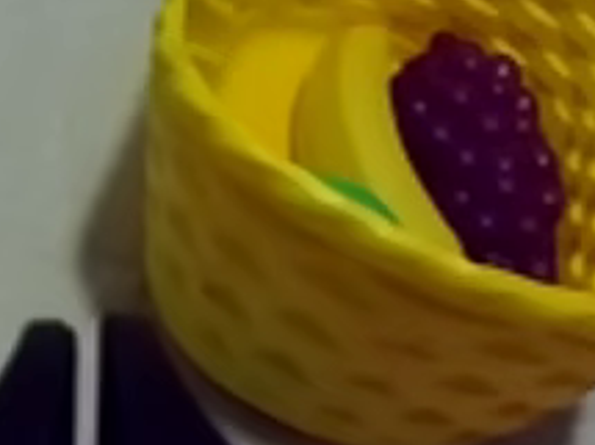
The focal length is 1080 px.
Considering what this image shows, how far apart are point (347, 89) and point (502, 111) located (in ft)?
0.191

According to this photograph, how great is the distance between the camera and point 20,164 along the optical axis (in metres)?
0.355

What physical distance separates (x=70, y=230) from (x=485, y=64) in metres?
0.169

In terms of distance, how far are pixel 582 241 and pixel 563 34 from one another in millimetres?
95

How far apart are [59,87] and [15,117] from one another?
24mm

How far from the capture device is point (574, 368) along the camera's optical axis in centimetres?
27.5

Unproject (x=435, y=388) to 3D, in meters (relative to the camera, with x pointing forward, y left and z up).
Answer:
(0.283, -0.037, -0.044)

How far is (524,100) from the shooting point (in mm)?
398

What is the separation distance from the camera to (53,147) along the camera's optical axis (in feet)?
1.198

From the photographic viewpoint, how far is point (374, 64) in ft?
1.342

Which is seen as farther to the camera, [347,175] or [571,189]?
[571,189]

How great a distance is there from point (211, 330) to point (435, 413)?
0.067 metres

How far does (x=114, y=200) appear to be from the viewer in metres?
0.360

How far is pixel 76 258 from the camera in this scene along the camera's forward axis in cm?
33.9

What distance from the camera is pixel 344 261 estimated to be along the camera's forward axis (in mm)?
250

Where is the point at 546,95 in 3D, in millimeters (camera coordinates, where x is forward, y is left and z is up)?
(435, -103, 51)

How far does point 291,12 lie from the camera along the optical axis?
1.435ft

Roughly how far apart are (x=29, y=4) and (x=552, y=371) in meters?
0.250

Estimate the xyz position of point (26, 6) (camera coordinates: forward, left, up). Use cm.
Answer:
(40.7, 10.6, 8.4)
